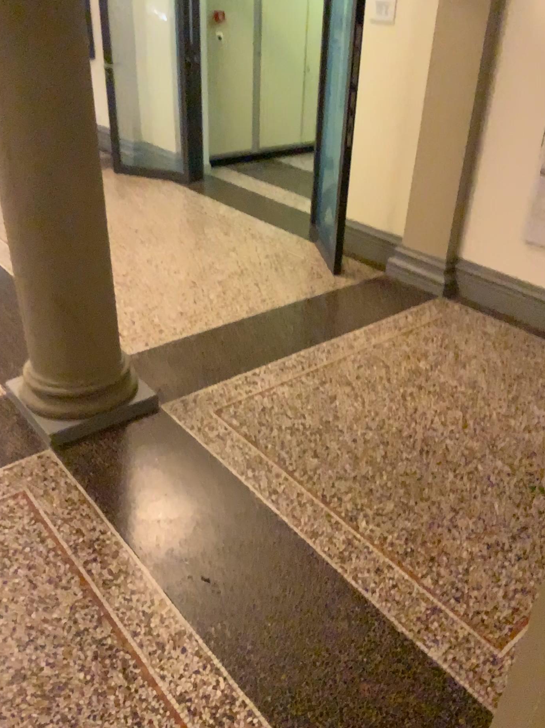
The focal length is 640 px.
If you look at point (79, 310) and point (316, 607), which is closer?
point (316, 607)

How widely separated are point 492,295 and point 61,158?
2.81m

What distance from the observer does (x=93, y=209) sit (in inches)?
100

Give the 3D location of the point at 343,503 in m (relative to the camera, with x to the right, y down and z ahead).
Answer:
(0.28, 0.55, 2.51)

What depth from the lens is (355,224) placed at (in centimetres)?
490

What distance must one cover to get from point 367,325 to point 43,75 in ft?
7.57

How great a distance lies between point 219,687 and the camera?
1.83 meters

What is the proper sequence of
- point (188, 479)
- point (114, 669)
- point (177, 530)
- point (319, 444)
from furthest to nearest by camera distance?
point (319, 444), point (188, 479), point (177, 530), point (114, 669)

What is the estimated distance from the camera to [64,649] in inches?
76.1

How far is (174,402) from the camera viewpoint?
3087 millimetres

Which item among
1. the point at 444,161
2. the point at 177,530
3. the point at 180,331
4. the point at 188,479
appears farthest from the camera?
the point at 444,161

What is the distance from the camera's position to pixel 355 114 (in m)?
4.54

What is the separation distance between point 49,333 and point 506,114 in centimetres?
284

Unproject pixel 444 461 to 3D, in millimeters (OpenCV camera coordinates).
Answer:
(738, 420, 2735)

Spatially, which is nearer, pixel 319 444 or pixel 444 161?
pixel 319 444

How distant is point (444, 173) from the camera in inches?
159

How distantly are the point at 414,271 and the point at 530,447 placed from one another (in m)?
1.88

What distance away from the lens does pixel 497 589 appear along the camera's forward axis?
2166 millimetres

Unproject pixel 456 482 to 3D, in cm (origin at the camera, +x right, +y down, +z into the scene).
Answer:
(76, 49, 262)

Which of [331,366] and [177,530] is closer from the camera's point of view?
[177,530]

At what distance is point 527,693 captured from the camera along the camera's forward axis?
3.19 ft

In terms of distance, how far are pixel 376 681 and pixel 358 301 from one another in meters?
2.70

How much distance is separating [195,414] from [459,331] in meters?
1.78
